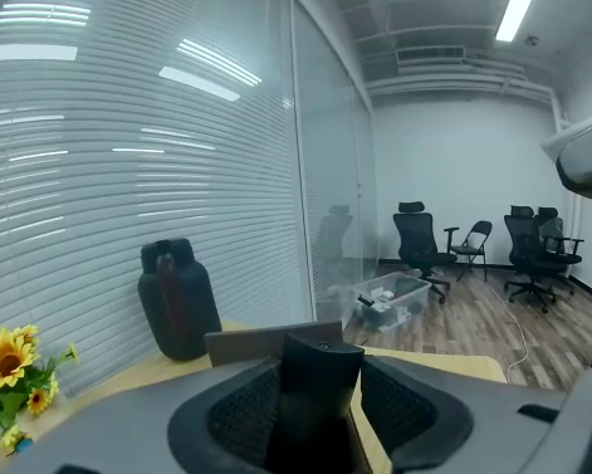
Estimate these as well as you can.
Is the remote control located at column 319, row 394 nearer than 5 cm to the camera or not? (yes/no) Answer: No.
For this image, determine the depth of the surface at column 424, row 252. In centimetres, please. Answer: 196.1 cm.
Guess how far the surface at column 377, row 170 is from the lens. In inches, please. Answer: 107.4 in.
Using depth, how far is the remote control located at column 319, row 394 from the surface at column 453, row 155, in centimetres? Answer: 334.1 cm.
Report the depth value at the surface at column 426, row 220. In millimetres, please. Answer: 2018 mm.
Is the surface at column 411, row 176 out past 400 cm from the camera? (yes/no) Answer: No.
